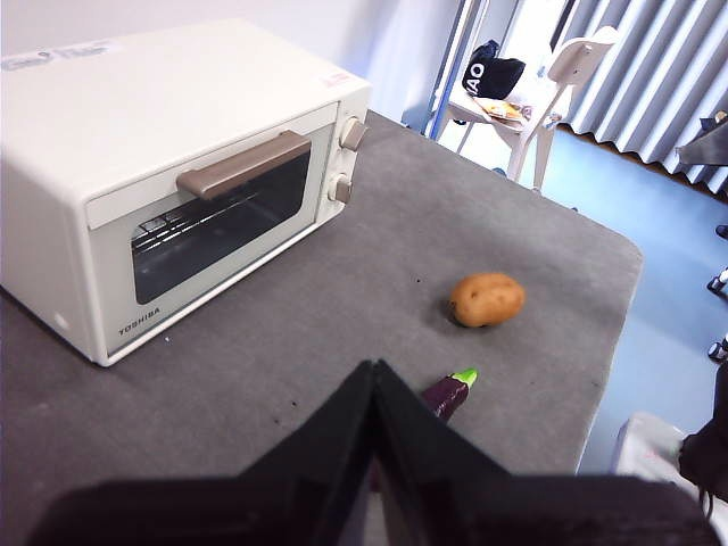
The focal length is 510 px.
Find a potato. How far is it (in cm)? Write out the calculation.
Location: (486, 298)
Opposite edges: (451, 304), (524, 293)
Size in the image = √((524 - 451)² + (304 - 293)²) = 74 px
Physical size ≈ 8.9 cm
Distance = focal length × physical size / size in the image = 510 × 8.9 / 74 = 61.3 cm
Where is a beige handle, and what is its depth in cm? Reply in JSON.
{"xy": [208, 182], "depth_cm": 39.6}
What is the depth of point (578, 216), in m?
0.88
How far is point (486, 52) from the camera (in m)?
1.92
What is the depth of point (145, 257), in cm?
41.6
